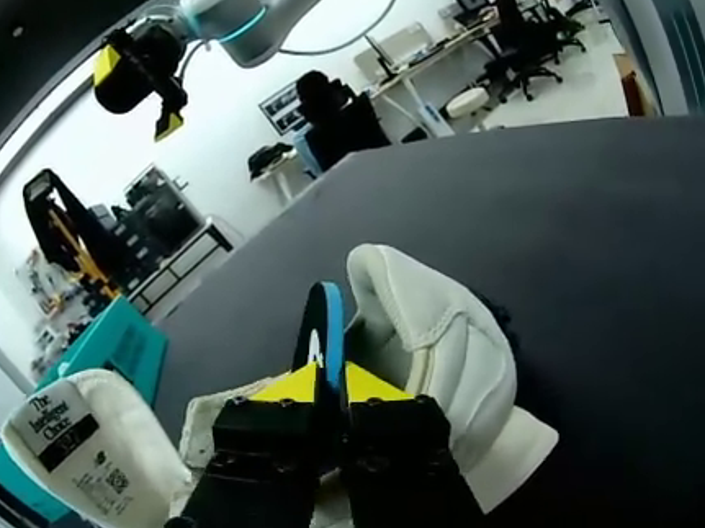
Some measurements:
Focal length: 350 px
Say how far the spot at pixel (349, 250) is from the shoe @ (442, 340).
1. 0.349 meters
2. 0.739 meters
1. 0.349 meters
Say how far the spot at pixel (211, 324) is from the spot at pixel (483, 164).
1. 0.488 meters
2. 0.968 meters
1. 0.488 meters
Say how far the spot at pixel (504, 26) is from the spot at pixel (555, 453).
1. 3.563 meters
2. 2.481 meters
1. 3.563 meters
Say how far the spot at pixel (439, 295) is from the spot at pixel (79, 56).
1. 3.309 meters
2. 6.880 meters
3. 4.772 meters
1. 3.309 meters
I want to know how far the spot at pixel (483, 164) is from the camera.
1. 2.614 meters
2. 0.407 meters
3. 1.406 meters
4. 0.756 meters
2. 0.407 meters
